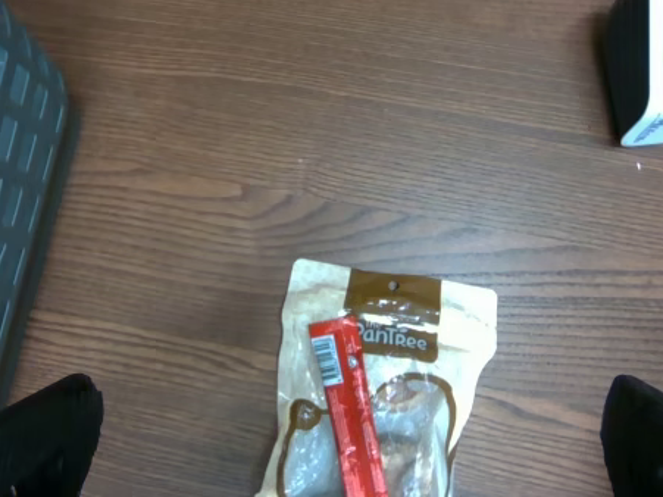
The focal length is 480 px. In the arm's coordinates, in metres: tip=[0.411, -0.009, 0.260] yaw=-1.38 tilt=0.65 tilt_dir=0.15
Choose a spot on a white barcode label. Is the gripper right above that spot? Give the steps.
White barcode label: at (322, 343)
Spot straight below the gripper: (333, 351)
Error right in the image ~ -0.007 m
Error up in the image ~ 0.005 m
Image right, in the arm's axes = (cos(yaw), sin(yaw)) = (cos(-1.38), sin(-1.38)) = (0.190, -0.982)
Image up, in the arm's axes = (-sin(yaw), cos(yaw)) = (0.982, 0.190)
Move = error right * image right + error up * image up = -0.007 * (0.190, -0.982) + 0.005 * (0.982, 0.190) = (0.004, 0.008) m
Target = tip + move = (0.411, -0.009) + (0.004, 0.008) = (0.415, -0.001) m
Length of the move = sqrt(0.004**2 + 0.008**2) = 0.009 m
Lined up (within 0.02 m)? 0.009 < 0.02, so yes
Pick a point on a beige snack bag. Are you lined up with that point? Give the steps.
Beige snack bag: at (427, 318)
Spot straight below the gripper: (333, 351)
Error right in the image ~ 0.068 m
Error up in the image ~ 0.023 m
Image right, in the arm's axes = (cos(yaw), sin(yaw)) = (cos(-1.38), sin(-1.38)) = (0.190, -0.982)
Image up, in the arm's axes = (-sin(yaw), cos(yaw)) = (0.982, 0.190)
Move = error right * image right + error up * image up = 0.068 * (0.190, -0.982) + 0.023 * (0.982, 0.190) = (0.036, -0.062) m
Target = tip + move = (0.411, -0.009) + (0.036, -0.062) = (0.447, -0.071) m
Length of the move = sqrt(0.036**2 + (-0.062)**2) = 0.072 m
Lined up (within 0.02 m)? 0.072 >= 0.02, so no
